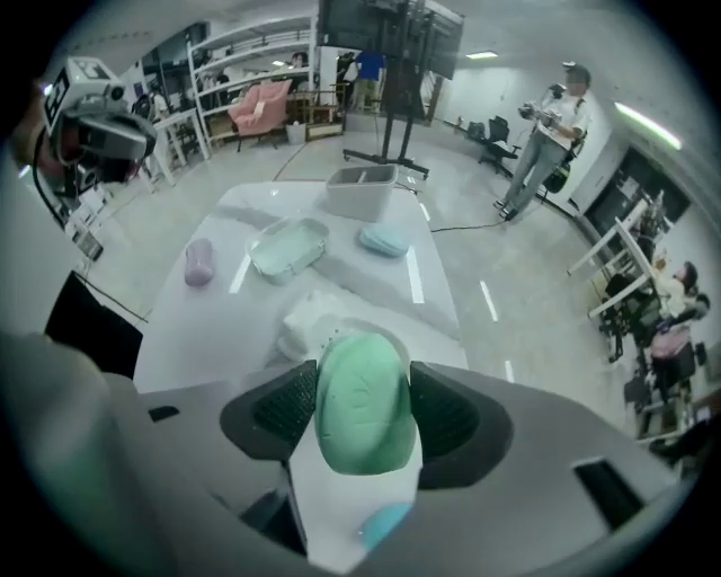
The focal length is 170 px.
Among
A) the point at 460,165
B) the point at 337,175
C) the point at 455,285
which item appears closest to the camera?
the point at 337,175

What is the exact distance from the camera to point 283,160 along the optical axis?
147.2 cm

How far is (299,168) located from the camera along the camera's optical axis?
1.362m

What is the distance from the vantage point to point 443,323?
224mm

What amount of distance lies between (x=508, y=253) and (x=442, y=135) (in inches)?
118.48

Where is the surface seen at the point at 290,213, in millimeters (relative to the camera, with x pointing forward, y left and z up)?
(317, 151, 140)

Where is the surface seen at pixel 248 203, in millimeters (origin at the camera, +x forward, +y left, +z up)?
(326, 265, 181)

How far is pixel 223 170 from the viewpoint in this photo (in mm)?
1347

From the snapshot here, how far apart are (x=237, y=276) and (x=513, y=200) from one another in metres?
2.178

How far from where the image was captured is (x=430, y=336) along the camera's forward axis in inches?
8.41

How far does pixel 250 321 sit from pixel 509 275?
1.325 m

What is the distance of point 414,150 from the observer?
2.093m

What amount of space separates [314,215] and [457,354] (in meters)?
0.340

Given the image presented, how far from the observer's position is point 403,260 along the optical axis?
0.913ft

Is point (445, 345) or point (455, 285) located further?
point (455, 285)

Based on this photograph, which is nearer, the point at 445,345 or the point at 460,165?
the point at 445,345

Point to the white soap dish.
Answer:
[306, 320]

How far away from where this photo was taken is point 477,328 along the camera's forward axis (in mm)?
704
